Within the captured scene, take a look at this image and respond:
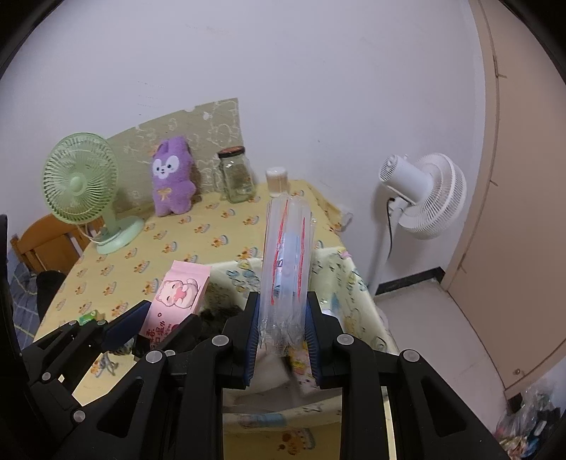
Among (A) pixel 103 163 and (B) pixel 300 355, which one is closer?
(B) pixel 300 355

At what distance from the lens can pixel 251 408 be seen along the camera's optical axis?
0.167 meters

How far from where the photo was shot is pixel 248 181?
538 mm

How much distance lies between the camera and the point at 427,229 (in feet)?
1.672

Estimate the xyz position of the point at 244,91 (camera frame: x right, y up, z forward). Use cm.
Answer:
(-10.2, 42.2, 48.9)

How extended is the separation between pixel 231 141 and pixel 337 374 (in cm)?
63.4

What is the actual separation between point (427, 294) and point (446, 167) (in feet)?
2.915

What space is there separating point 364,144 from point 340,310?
60.2 cm

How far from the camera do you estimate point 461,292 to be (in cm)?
91.0

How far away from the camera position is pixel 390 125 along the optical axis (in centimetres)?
58.5

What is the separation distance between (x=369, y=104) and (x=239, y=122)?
403 mm

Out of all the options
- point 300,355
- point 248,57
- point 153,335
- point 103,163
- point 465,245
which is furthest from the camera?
point 465,245

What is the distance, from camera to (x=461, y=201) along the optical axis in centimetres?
43.1

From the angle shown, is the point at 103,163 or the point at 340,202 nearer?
the point at 103,163

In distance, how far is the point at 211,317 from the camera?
0.736ft

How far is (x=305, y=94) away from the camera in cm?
51.5

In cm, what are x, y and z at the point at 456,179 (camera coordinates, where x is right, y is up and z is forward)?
(47.5, 17.4, 42.9)
